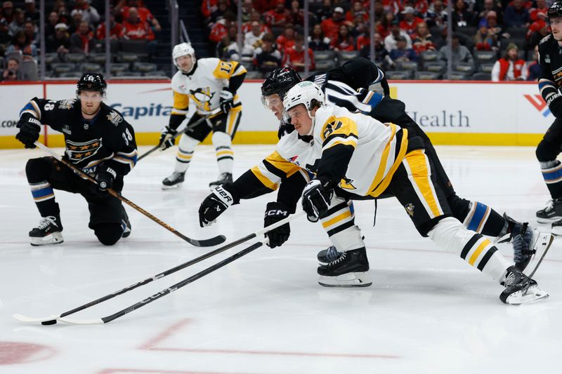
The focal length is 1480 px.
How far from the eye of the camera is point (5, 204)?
1003cm

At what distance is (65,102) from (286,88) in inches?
82.0

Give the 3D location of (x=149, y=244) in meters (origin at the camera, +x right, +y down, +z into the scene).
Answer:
(-0.69, 0.30, 7.75)

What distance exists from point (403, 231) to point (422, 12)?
31.6 ft

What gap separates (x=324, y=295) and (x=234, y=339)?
1.12 m

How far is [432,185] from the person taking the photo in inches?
217

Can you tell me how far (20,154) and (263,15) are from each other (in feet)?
12.6

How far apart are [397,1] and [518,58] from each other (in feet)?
6.01

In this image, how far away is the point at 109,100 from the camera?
16371 mm

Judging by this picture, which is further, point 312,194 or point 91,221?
point 91,221

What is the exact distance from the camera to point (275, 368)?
426 centimetres

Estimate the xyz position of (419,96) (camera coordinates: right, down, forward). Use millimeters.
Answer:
(1555, -1016, 16537)

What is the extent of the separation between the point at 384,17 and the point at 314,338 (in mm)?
12720

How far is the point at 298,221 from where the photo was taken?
8.82 m

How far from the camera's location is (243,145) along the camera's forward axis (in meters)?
16.9

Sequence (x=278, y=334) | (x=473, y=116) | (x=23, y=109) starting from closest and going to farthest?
(x=278, y=334)
(x=23, y=109)
(x=473, y=116)

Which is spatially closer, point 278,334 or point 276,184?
point 278,334

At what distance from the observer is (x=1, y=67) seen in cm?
1605

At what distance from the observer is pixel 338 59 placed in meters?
17.2

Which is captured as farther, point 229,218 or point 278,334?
point 229,218

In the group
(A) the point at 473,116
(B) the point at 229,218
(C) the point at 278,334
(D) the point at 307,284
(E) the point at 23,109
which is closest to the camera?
(C) the point at 278,334

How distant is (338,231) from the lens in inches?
238

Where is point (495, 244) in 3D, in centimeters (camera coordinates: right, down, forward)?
(105, 28, 725)
